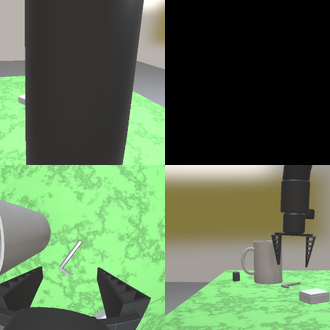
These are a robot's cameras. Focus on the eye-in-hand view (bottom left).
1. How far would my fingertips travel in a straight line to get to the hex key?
Something like 1.9 in.
